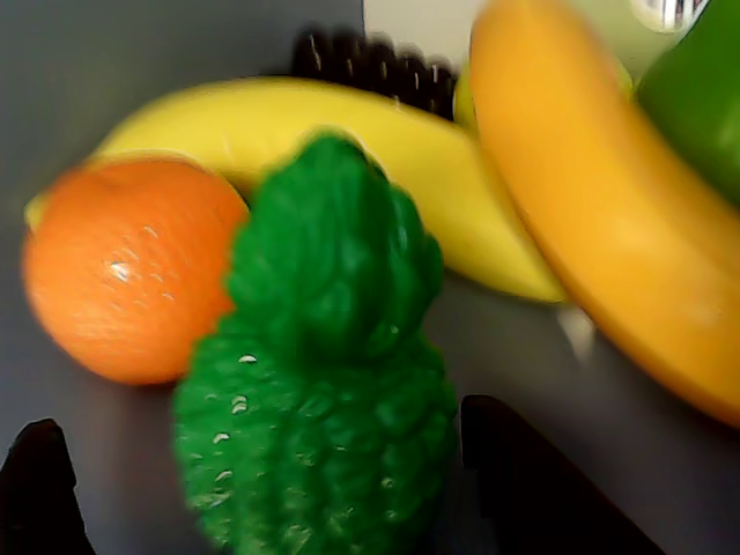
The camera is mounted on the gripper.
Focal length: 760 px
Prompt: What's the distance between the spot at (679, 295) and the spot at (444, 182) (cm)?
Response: 6

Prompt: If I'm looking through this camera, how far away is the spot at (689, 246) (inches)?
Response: 5

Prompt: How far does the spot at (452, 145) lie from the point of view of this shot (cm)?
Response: 17

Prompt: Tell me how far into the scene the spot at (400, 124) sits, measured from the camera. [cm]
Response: 17

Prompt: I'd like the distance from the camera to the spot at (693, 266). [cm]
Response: 13

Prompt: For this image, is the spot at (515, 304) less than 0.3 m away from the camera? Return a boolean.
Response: True

